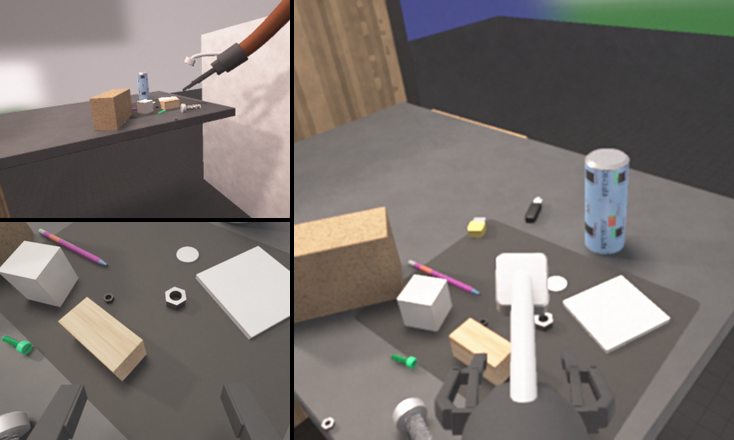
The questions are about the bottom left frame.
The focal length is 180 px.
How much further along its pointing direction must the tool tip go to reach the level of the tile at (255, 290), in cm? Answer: Estimated 11.6 cm.
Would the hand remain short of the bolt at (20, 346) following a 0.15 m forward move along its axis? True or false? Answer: False.
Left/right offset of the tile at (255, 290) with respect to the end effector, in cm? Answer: Around 10.2 cm right.
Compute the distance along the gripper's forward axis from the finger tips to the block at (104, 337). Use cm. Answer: 5.7 cm.
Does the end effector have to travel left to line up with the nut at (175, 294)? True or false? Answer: False.
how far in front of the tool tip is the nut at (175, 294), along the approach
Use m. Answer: Roughly 0.120 m ahead of the tips.
